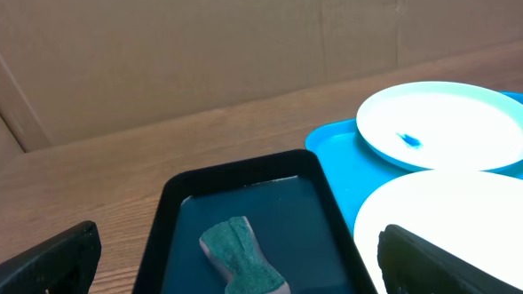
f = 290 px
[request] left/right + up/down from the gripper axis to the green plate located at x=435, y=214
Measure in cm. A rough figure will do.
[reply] right: 18 cm, then down: 11 cm
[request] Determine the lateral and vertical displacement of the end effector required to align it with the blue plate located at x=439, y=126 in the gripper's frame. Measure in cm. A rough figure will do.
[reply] right: 26 cm, then down: 8 cm
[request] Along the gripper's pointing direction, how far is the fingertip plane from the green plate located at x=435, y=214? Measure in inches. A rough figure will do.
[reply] 5 in
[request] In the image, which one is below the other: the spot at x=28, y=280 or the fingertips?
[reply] the spot at x=28, y=280
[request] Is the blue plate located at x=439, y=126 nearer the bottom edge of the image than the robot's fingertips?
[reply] no
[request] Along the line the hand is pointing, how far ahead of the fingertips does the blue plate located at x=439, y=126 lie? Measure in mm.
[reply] 271 mm
